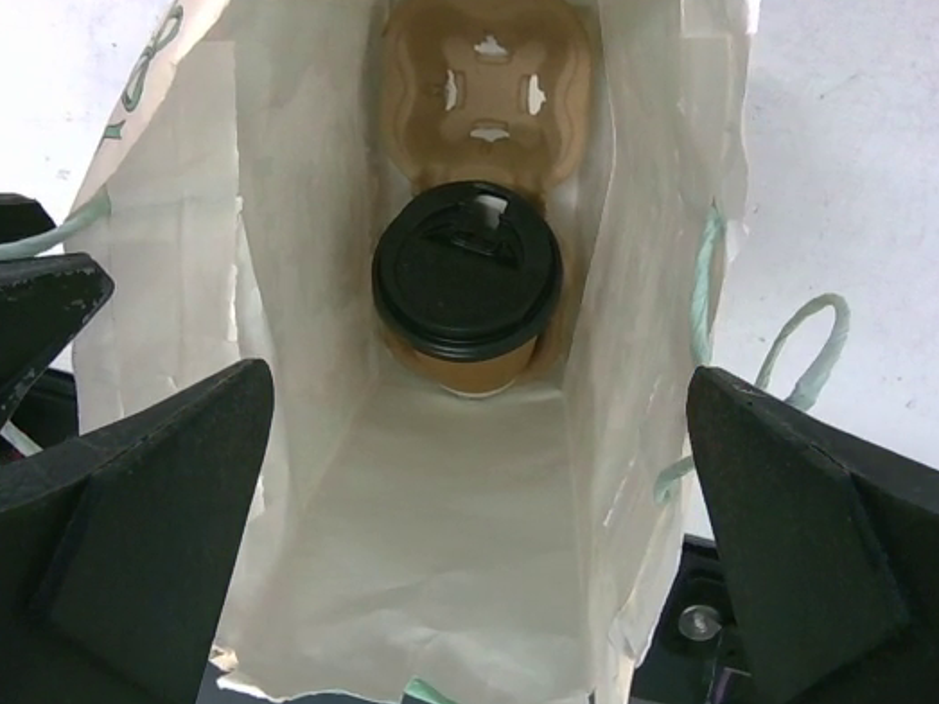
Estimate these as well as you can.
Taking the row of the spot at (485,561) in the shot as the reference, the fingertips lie above it.
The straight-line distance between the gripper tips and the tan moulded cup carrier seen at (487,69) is 27.7 cm.
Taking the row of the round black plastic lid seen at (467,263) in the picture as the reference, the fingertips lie below it.
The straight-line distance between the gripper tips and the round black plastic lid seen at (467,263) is 17.7 cm.
